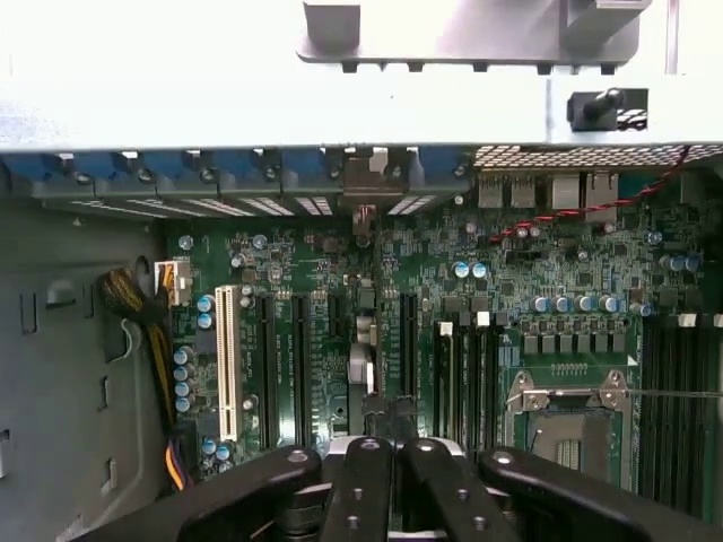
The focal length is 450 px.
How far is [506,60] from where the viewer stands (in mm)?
266

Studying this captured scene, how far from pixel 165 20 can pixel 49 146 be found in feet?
0.663

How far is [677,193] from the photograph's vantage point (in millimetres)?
237

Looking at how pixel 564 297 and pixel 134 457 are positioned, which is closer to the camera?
pixel 134 457

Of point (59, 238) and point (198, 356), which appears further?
point (198, 356)

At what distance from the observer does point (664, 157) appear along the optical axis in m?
0.196

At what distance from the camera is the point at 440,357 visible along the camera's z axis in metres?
0.256

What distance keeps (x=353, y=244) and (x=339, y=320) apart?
0.044m

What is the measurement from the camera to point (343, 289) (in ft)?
0.832

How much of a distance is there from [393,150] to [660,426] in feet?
0.800

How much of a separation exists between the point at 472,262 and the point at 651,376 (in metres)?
0.126

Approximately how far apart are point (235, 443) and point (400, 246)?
5.81 inches

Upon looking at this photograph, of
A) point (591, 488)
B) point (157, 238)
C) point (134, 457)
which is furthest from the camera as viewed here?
point (157, 238)

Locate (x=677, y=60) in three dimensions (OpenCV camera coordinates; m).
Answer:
(0.196, -0.134, 0.272)

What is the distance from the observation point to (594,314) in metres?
0.258

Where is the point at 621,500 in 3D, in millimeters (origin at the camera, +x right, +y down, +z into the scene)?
(51, 44, 86)

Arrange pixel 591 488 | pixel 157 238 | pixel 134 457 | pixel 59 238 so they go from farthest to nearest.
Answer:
pixel 157 238, pixel 134 457, pixel 59 238, pixel 591 488

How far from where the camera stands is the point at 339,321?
0.252m

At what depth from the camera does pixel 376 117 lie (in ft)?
0.336

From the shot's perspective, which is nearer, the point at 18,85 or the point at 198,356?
the point at 18,85

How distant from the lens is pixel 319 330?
0.255m

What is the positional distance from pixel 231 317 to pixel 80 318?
7.6 centimetres

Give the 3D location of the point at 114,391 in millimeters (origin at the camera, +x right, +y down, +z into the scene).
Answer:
(-115, 54, 206)
